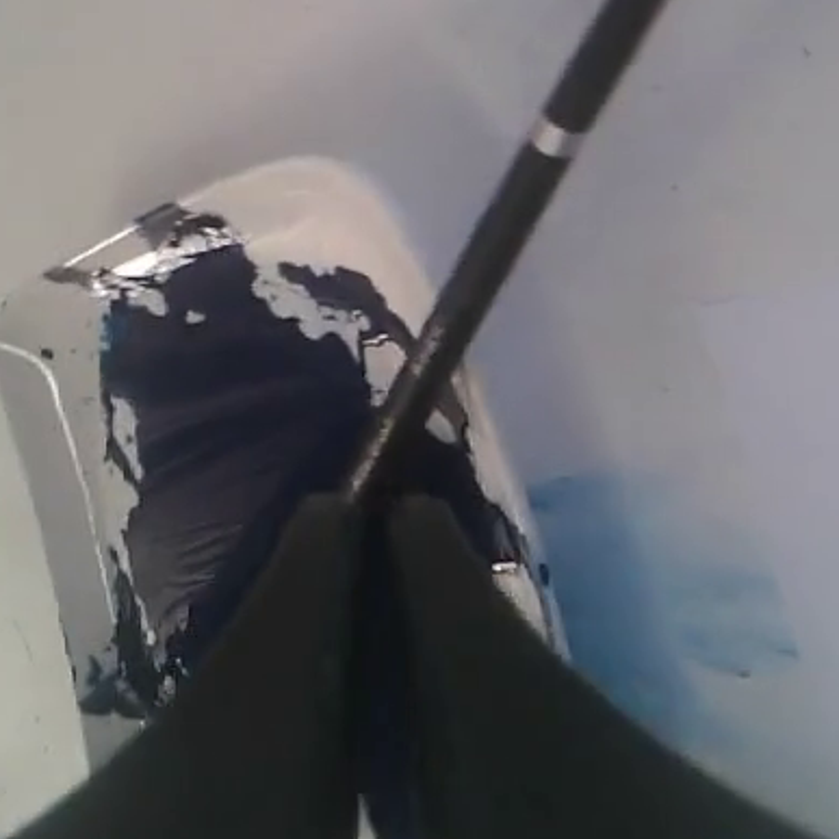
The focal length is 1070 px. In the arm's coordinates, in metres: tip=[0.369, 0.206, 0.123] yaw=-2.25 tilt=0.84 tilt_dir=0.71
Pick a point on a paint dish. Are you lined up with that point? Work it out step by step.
Paint dish: pixel (196, 369)
Where the gripper would land, going straight down: (816, 395)
Error right in the picture ≈ -0.186 m
Error up in the picture ≈ -0.037 m (measured in the arm's xy plane; from this camera angle, the point appears above the landing spot)
Picture right, in the arm's axes = (cos(yaw), sin(yaw)) = (cos(-2.25), sin(-2.25)) = (-0.628, -0.778)
Picture up, in the arm's axes = (-sin(yaw), cos(yaw)) = (0.778, -0.628)
Move = error right · picture right + error up · picture up = -0.186 · (-0.628, -0.778) + (-0.037) · (0.778, -0.628) = (0.088, 0.168) m
New position = tip + move = (0.369, 0.206) + (0.088, 0.168) = (0.457, 0.374) m
Length of the move = √(0.088² + 0.168²) = 0.190 m
Lined up (within 0.02 m)? 0.190 ≥ 0.02, so no
